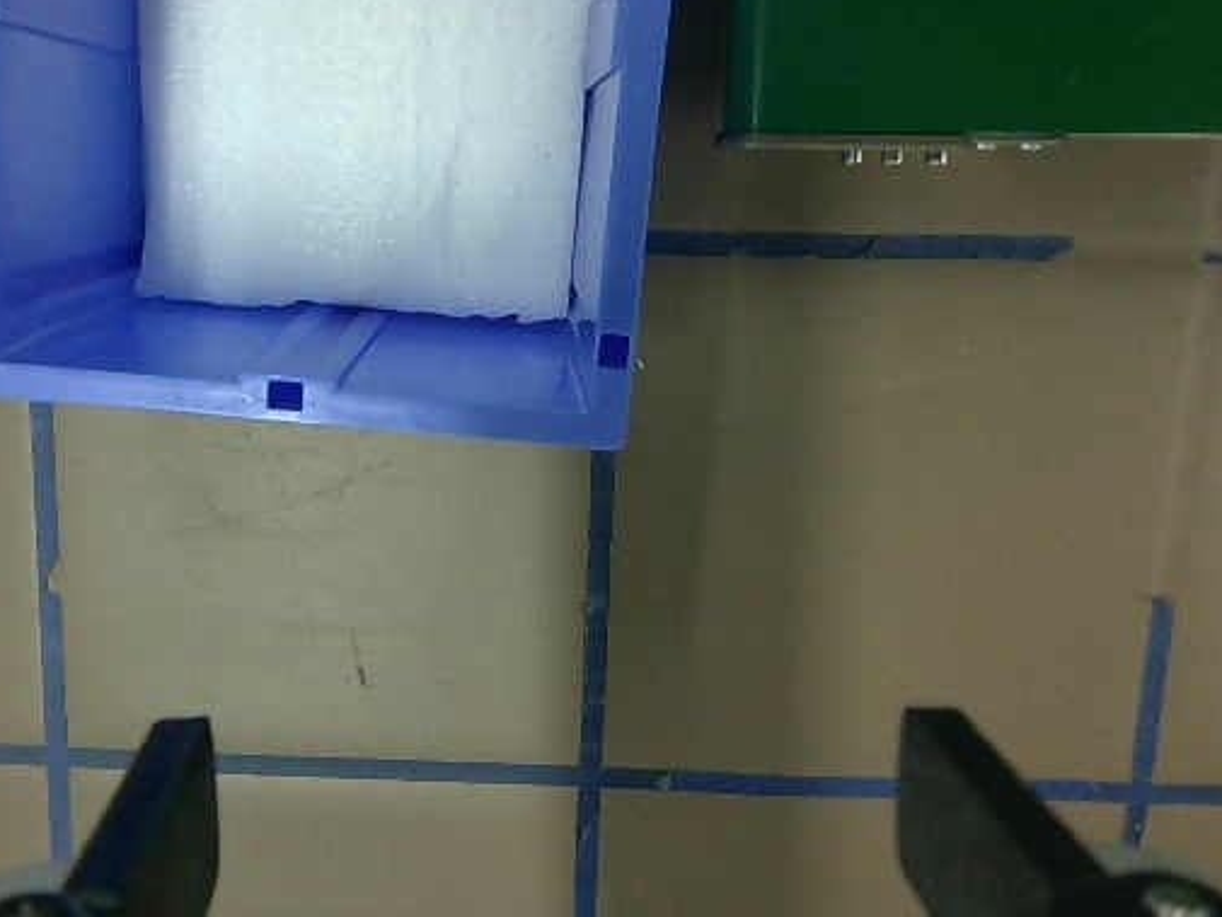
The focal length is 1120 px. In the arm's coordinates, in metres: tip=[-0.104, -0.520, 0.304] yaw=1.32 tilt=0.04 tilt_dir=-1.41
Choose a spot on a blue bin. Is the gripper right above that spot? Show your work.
Blue bin: pixel (49, 325)
Going straight down, the gripper lands at: (522, 381)
Gap right in the picture ≈ -0.154 m
Gap up in the picture ≈ 0.039 m
Picture right, in the arm's axes = (cos(yaw), sin(yaw)) = (cos(1.32), sin(1.32)) = (0.248, 0.969)
Picture up, in the arm's axes = (-sin(yaw), cos(yaw)) = (-0.969, 0.248)
Move = gap right × picture right + gap up × picture up = -0.154 × (0.248, 0.969) + 0.039 × (-0.969, 0.248) = (-0.076, -0.140) m
Goal = tip + move = (-0.104, -0.520) + (-0.076, -0.140) = (-0.180, -0.660) m
Distance to move = √((-0.076)² + (-0.140)²) = 0.159 m
Lined up (within 0.02 m)? 0.159 ≥ 0.02, so no
